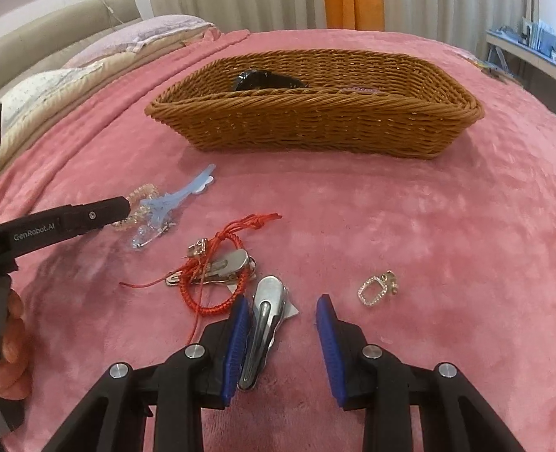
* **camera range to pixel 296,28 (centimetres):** 147
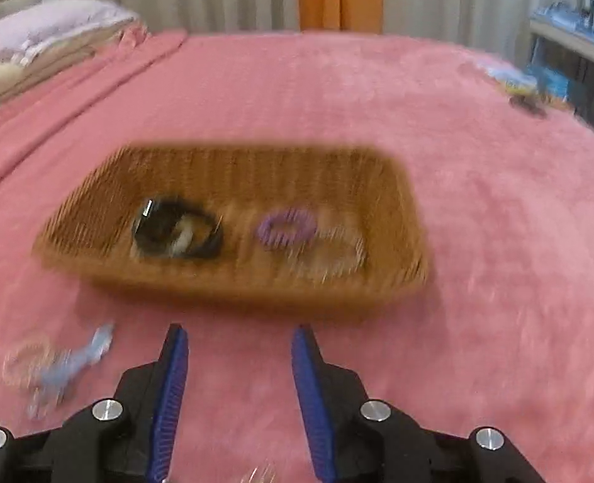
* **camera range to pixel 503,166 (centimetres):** 48
